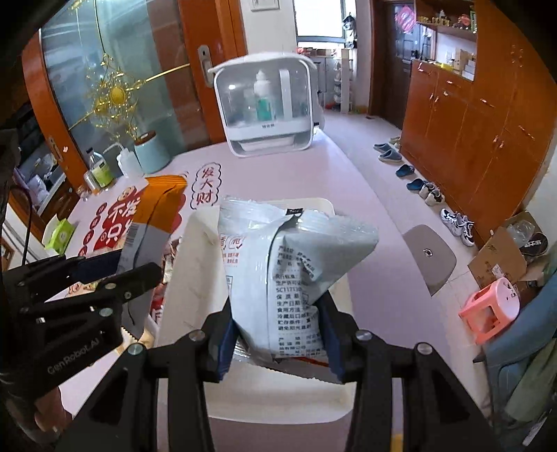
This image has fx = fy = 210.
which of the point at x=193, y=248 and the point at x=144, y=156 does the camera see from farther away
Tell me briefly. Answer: The point at x=144, y=156 is deeper.
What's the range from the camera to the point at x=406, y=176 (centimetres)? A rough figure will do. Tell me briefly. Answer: Roughly 163 centimetres.
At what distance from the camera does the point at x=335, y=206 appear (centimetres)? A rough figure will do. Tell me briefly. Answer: Its depth is about 45 centimetres.
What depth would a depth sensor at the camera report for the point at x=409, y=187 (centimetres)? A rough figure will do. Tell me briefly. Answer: Roughly 152 centimetres.
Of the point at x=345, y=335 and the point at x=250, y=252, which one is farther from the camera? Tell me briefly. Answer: My answer is the point at x=250, y=252.
